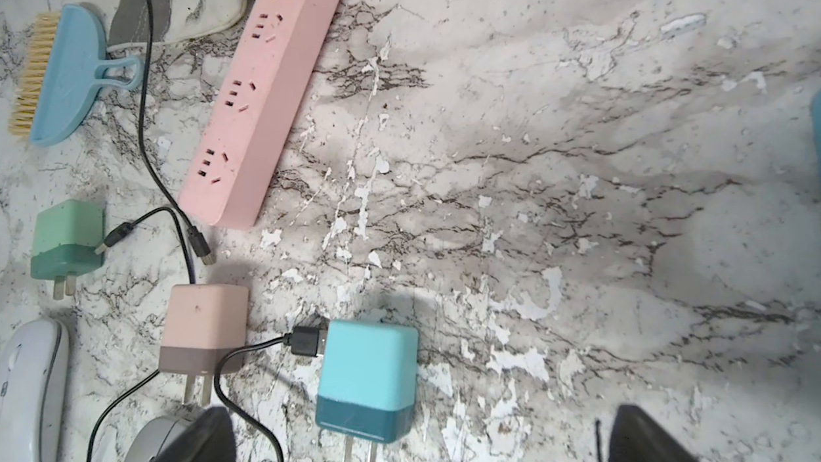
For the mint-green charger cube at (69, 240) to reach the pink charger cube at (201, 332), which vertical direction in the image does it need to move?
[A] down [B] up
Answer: [A] down
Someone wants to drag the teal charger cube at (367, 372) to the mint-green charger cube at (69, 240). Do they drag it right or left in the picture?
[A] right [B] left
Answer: [B] left
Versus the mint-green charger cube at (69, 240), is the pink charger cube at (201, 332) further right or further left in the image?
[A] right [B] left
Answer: [A] right
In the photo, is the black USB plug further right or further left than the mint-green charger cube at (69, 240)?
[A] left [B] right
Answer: [B] right
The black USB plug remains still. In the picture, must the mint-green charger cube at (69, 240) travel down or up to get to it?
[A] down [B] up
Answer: [A] down
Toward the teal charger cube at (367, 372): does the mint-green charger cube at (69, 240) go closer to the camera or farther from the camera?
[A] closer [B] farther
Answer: [A] closer
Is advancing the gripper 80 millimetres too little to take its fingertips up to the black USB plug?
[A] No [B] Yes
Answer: [B] Yes
